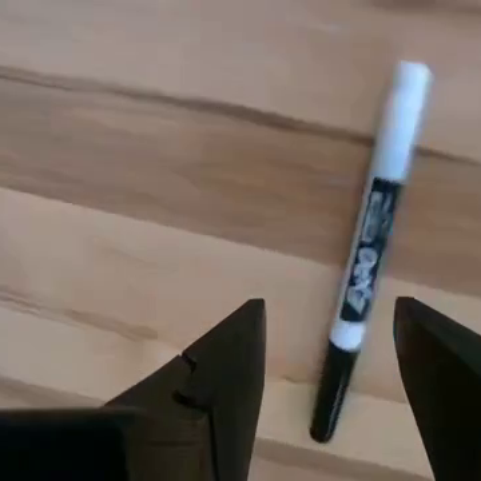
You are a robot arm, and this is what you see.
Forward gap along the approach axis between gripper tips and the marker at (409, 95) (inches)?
1.2
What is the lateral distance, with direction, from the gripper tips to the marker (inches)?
right: 0.9
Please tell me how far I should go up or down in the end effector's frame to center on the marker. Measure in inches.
up: 2.0
